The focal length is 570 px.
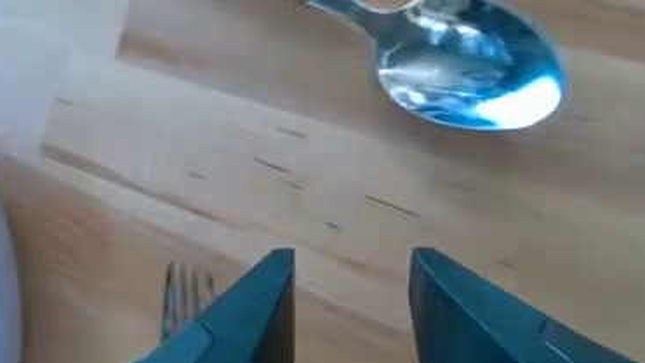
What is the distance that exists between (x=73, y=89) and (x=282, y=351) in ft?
0.62

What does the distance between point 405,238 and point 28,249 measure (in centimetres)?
15.9

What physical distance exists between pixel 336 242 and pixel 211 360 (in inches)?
5.30

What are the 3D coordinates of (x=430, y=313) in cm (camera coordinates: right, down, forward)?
(1.8, 2.2, 9.4)

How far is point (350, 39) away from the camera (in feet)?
0.65

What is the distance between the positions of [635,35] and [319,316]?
5.35 inches

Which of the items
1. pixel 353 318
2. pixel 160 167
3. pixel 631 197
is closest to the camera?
pixel 631 197

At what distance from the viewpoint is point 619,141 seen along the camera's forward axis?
0.17 meters

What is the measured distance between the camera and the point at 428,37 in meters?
0.18

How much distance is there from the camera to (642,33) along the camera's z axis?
6.84 inches

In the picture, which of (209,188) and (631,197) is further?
(209,188)

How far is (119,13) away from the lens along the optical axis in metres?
0.23

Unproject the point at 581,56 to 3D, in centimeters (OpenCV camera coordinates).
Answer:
(8.1, -3.9, 17.8)

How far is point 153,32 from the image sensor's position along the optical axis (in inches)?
8.74

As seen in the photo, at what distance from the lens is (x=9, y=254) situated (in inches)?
8.18

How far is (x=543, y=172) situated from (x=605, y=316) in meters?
0.05

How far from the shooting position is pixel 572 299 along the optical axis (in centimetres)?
17.6

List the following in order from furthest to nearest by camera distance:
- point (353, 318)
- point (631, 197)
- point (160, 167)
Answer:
point (160, 167) > point (353, 318) > point (631, 197)

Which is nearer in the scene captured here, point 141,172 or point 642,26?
point 642,26

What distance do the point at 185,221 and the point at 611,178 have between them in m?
0.15

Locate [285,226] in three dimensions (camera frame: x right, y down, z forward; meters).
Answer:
(-0.013, 0.016, 0.203)

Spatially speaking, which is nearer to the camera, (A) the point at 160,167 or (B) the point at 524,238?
(B) the point at 524,238

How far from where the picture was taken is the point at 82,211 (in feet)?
0.74
